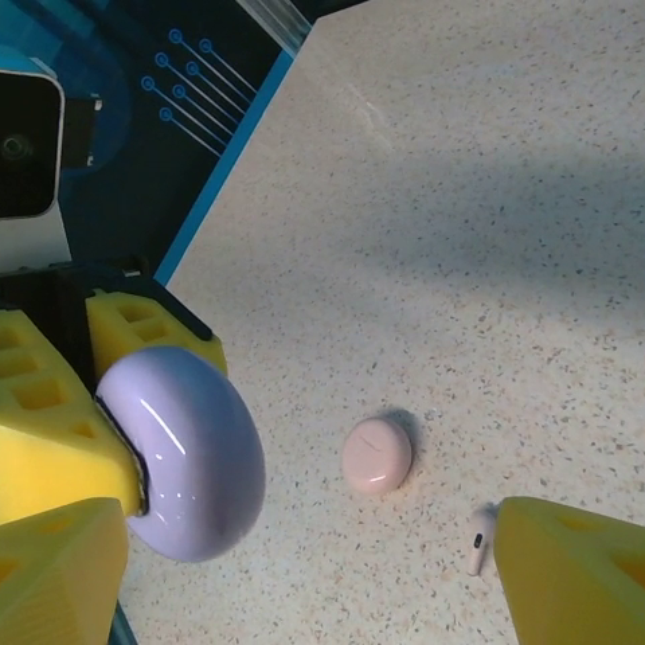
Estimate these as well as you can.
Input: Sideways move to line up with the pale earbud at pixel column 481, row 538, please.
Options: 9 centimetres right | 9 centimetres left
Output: 9 centimetres right
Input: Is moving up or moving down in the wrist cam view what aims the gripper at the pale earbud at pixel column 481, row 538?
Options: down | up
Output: down
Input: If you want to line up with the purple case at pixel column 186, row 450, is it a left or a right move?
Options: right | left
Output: left
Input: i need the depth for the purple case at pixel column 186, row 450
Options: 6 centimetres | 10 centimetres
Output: 10 centimetres
